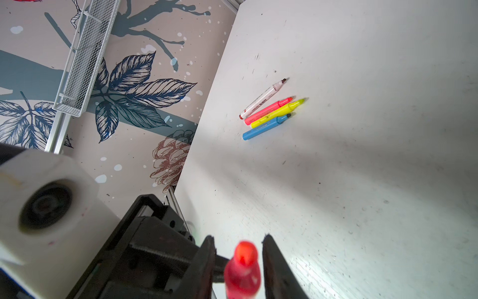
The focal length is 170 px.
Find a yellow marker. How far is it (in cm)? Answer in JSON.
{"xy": [287, 108], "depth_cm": 29.3}
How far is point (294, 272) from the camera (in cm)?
22.8
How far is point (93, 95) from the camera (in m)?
0.514
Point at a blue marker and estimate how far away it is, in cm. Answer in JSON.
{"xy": [277, 120], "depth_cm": 30.4}
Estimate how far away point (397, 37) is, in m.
0.201
